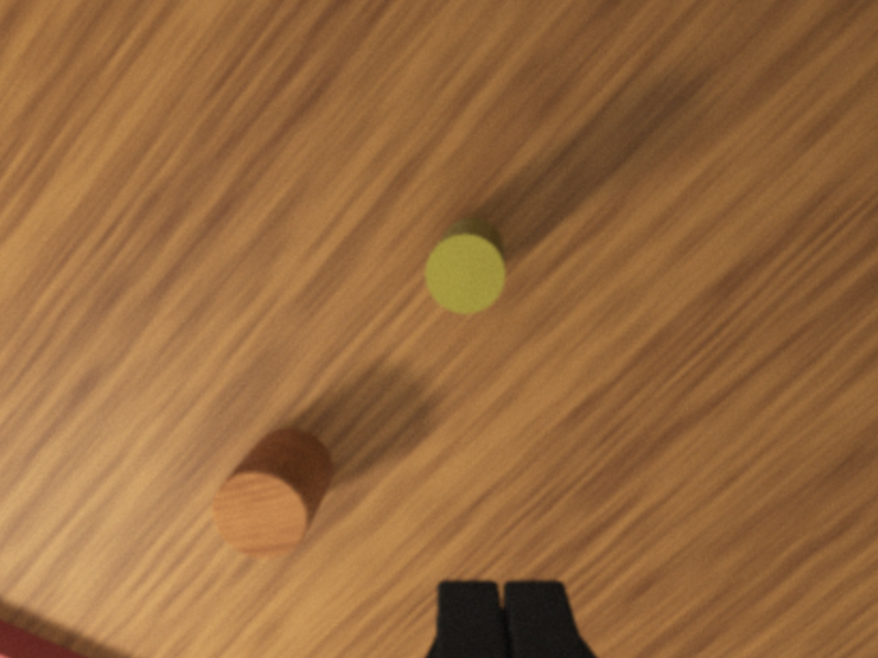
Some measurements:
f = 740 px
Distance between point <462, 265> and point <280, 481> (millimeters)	128
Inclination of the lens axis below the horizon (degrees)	76
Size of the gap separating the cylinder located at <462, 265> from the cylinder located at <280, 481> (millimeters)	108
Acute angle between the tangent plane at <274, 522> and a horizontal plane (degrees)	0
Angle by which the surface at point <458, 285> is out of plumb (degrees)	90
